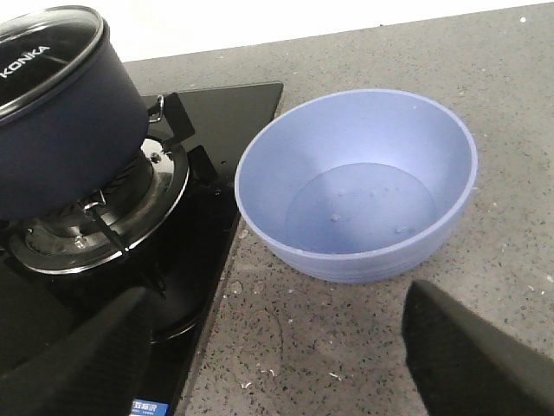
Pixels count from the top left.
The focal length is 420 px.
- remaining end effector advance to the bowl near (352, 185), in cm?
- approx. 21.1 centimeters
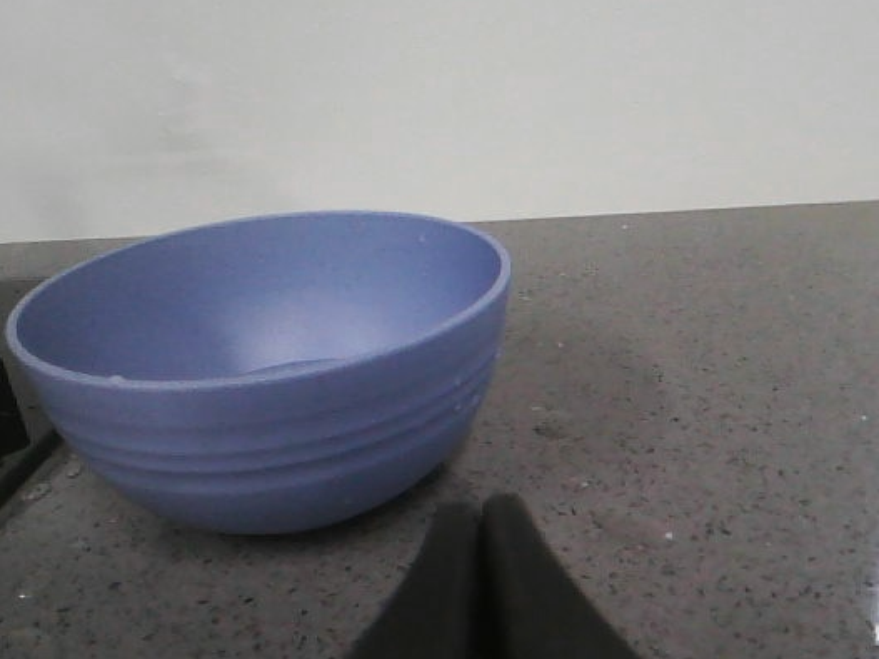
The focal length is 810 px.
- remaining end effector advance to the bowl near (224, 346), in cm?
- approx. 19.8 centimeters
